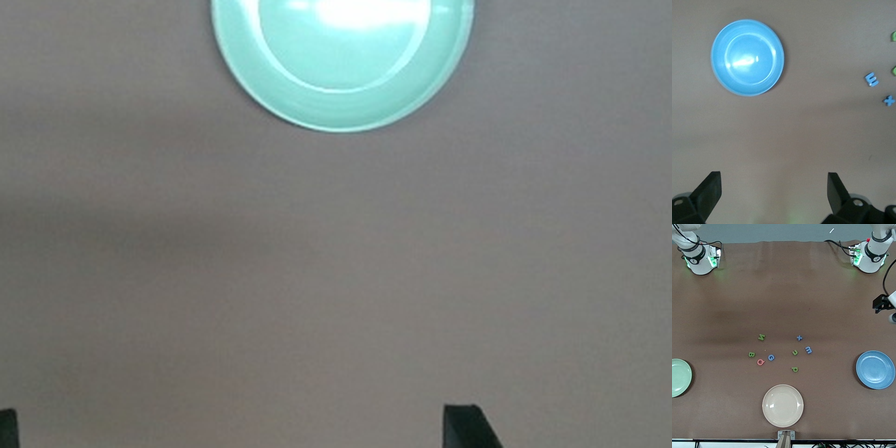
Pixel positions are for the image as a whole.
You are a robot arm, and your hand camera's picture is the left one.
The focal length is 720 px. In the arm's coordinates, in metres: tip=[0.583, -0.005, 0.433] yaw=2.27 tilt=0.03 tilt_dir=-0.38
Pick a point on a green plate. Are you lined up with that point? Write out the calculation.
Green plate: at (342, 0)
Going straight down, the gripper lands at: (276, 160)
Gap right in the image ≈ 0.055 m
Gap up in the image ≈ 0.128 m
Image right, in the arm's axes = (cos(yaw), sin(yaw)) = (cos(2.27), sin(2.27)) = (-0.644, 0.765)
Image up, in the arm's axes = (-sin(yaw), cos(yaw)) = (-0.765, -0.644)
Move = gap right · image right + gap up · image up = 0.055 · (-0.644, 0.765) + 0.128 · (-0.765, -0.644) = (-0.133, -0.040) m
Target = tip + move = (0.583, -0.005) + (-0.133, -0.040) = (0.450, -0.045) m
Distance to move = √((-0.133)² + (-0.040)²) = 0.139 m
Lined up (within 0.02 m)? 0.139 ≥ 0.02, so no
